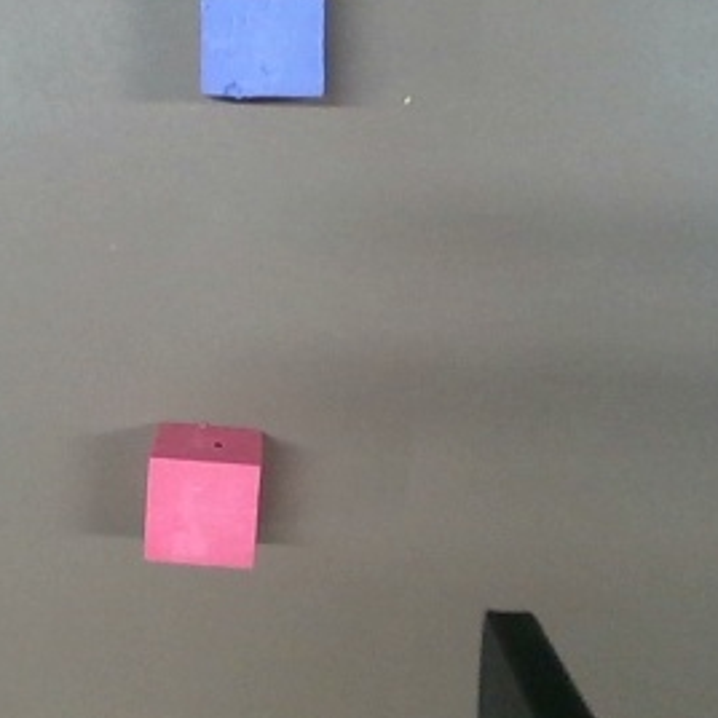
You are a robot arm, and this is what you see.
To grasp the pinkish-red block at [207, 467], the gripper must open about 5.9 centimetres.
